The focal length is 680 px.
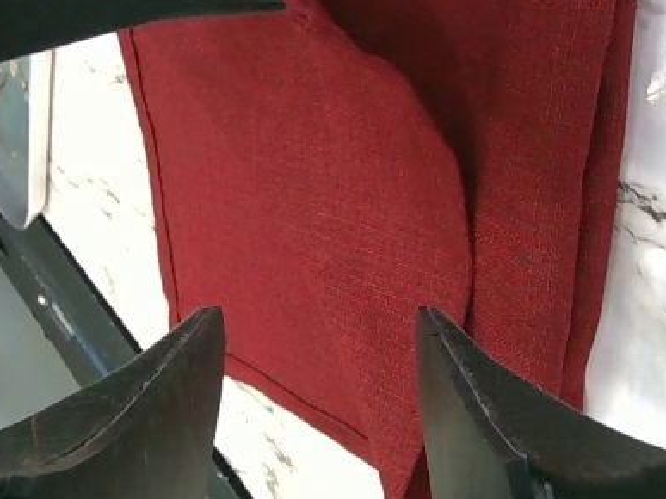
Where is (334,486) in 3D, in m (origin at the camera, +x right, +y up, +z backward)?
(0.001, -0.120, -0.346)

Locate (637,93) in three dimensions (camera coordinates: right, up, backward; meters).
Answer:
(0.078, 0.040, -0.171)

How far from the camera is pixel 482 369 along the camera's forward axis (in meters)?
0.105

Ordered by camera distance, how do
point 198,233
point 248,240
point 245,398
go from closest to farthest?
point 248,240, point 198,233, point 245,398

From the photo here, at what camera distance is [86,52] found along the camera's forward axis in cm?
37.9

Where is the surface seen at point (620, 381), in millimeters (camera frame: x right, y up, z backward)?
(87, -40, -204)

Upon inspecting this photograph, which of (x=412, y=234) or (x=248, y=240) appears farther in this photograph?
(x=248, y=240)

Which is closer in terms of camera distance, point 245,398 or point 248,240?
point 248,240

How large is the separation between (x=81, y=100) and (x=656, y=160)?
1.098ft

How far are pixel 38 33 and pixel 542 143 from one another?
0.130 m

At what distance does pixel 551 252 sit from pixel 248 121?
0.143m

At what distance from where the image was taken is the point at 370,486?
0.322 metres

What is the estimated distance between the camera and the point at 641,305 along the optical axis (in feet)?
0.625

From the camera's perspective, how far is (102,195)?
1.405 ft

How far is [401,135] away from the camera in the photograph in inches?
8.67

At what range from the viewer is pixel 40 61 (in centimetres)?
40.2

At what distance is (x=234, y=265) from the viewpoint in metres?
0.334

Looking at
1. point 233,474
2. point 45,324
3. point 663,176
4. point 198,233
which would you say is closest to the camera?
point 663,176

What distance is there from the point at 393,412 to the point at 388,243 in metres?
0.069

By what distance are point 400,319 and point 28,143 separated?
1.039 ft

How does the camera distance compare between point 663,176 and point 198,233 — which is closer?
point 663,176

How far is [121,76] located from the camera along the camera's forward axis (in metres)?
0.360

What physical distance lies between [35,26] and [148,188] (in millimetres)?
243
